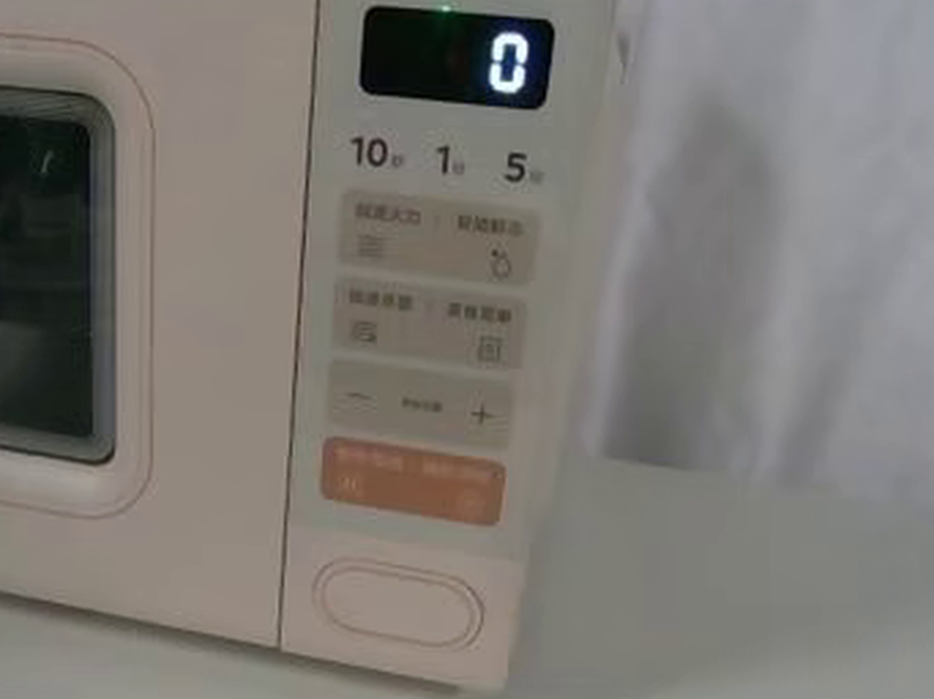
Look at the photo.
Width across the display at (438,55), please. (in m) Format: JSON

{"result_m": 0.024}

Give an estimate of the overall length of the display at (438,55). (in m) Format: JSON

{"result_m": 0.052}

Range to the display at (438,55), in m? Format: JSON

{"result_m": 0.299}

Estimate how far the display at (438,55) lies from the oval release button at (416,604) in the physical scene. (in m) Format: JSON

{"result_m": 0.177}

